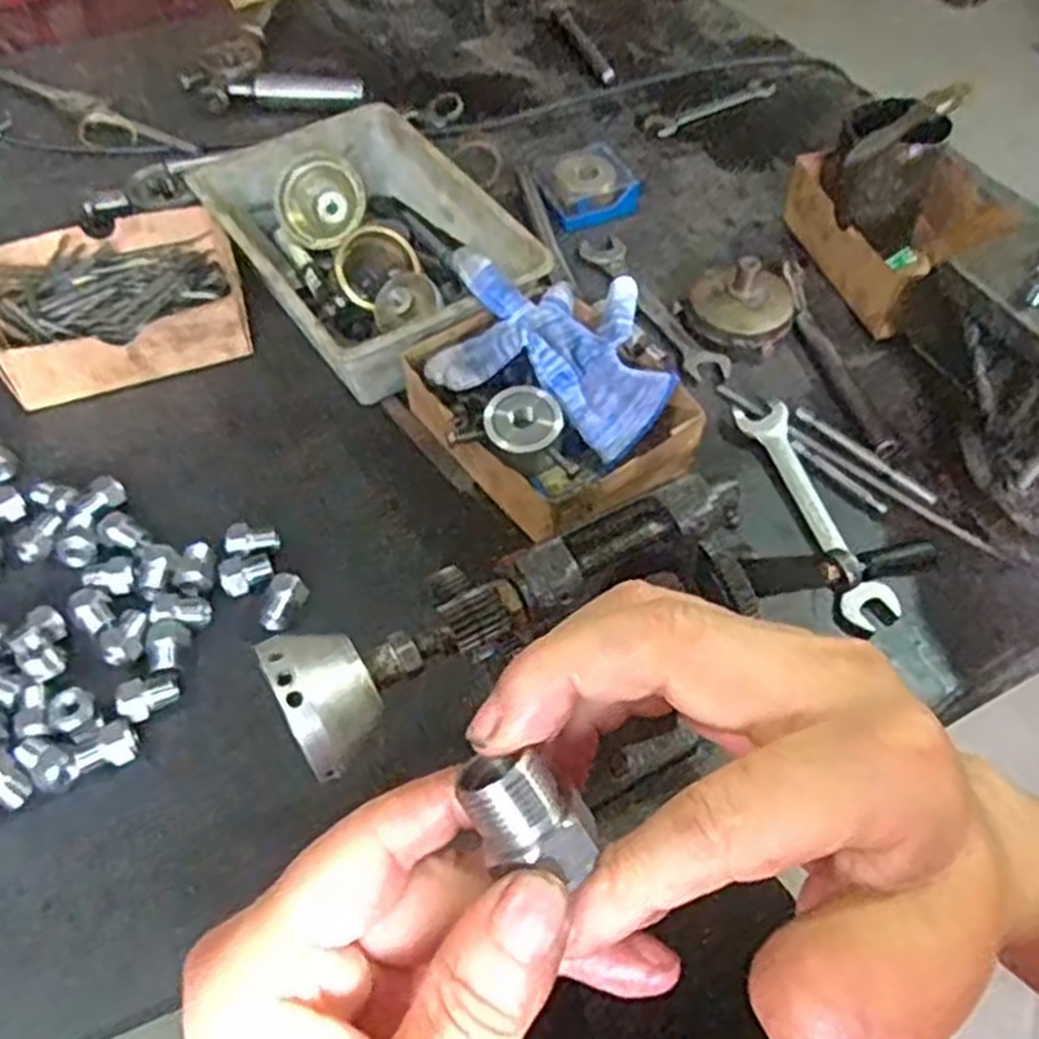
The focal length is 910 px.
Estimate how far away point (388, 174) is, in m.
0.637
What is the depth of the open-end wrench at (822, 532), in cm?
57.0
